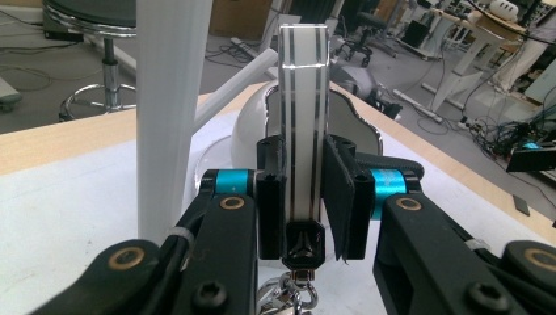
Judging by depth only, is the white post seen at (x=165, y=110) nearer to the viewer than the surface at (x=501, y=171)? yes
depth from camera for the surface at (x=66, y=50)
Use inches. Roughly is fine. ~60 in
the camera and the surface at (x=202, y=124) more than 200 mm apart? no
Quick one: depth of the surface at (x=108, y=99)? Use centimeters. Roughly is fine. ~107 cm
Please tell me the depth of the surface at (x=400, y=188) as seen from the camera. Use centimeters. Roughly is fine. ~8 cm
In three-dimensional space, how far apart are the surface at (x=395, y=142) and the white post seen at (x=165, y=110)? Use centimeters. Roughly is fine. ~44 cm
